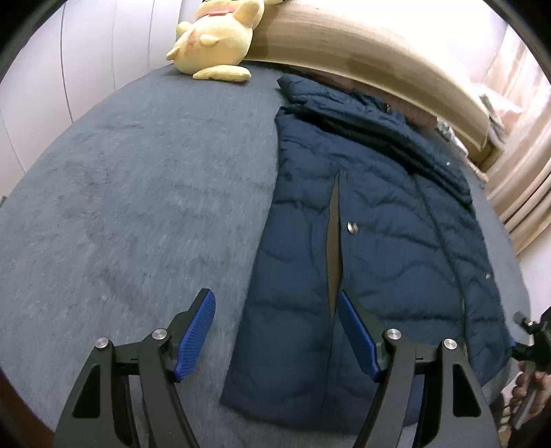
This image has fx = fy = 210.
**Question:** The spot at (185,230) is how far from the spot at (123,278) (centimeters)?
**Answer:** It comes to 6.0 centimeters.

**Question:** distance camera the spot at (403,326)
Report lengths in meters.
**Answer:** Roughly 0.137 meters.

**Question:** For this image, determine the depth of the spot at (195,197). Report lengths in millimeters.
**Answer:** Estimated at 167 millimeters.

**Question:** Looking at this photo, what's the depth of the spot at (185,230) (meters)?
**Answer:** Close to 0.149 meters.

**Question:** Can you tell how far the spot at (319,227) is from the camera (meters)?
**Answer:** Roughly 0.176 meters.

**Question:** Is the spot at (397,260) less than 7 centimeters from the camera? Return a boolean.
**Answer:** false

